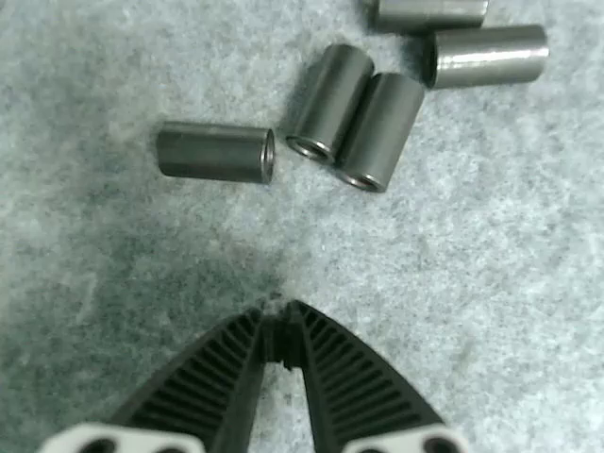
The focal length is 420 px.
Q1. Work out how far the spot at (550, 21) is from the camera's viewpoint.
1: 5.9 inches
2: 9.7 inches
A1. 1: 5.9 inches

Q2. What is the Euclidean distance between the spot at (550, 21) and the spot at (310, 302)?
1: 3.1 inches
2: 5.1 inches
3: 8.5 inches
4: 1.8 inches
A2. 2: 5.1 inches

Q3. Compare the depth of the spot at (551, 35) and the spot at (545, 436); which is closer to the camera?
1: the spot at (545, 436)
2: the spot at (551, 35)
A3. 1: the spot at (545, 436)

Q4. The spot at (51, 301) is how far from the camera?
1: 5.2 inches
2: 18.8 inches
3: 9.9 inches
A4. 1: 5.2 inches

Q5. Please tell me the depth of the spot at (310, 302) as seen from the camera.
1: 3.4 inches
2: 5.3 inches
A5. 2: 5.3 inches

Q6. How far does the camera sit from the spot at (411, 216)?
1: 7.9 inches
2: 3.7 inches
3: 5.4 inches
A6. 3: 5.4 inches

